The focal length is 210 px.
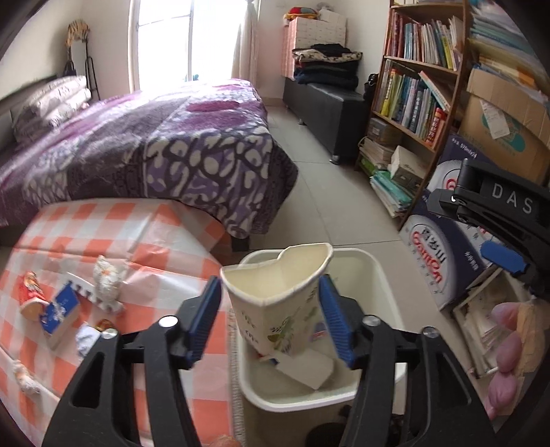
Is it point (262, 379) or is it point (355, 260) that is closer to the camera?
point (355, 260)

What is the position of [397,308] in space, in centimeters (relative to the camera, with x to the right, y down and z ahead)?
(17.9, 12.2, 25.5)

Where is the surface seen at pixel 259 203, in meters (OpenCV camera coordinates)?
(-0.033, -0.044, 0.465)

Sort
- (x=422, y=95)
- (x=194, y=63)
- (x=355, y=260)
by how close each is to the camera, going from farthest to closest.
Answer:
(x=194, y=63), (x=422, y=95), (x=355, y=260)

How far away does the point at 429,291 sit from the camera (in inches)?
22.59

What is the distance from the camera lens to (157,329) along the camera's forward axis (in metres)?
0.07

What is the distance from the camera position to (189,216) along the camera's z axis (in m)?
0.44

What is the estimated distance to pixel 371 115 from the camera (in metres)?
0.89

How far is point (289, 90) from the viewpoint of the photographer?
70.98 inches

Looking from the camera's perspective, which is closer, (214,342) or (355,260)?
(214,342)

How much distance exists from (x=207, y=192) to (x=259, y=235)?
1.028 ft

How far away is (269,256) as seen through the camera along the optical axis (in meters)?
0.31

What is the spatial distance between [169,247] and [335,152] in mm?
1007

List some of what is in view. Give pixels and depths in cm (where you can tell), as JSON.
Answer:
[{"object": "loose paper cup", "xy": [278, 303]}, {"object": "wooden bookshelf", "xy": [416, 92], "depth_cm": 61.3}, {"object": "dark bench", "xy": [329, 113], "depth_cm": 104.4}, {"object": "bed", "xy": [143, 148], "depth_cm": 38.1}]

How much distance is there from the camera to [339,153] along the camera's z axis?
1.08 m

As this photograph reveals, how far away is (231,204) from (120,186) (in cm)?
26.8

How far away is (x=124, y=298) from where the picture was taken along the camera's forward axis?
0.22m

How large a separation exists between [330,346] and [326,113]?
3.716ft
